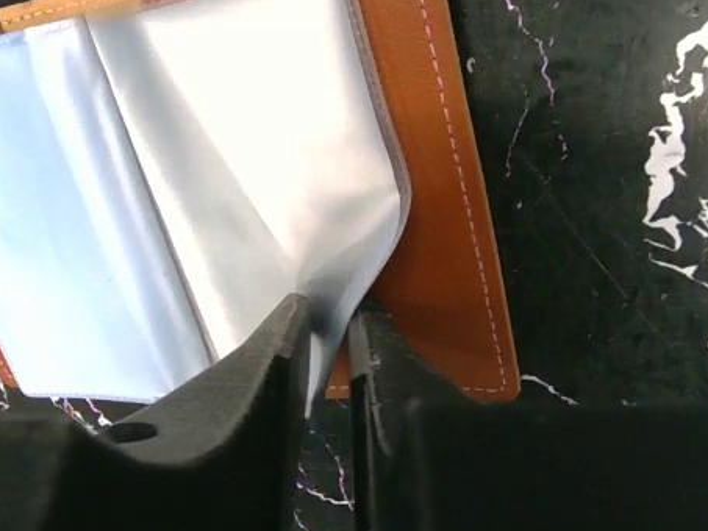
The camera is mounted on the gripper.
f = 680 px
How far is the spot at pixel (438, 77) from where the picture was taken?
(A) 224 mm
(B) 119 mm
(B) 119 mm

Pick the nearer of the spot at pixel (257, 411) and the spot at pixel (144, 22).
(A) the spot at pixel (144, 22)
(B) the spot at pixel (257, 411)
(B) the spot at pixel (257, 411)

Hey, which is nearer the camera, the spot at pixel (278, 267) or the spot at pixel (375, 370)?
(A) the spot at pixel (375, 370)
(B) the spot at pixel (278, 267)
(A) the spot at pixel (375, 370)

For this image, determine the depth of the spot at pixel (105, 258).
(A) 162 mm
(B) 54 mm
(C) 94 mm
(A) 162 mm

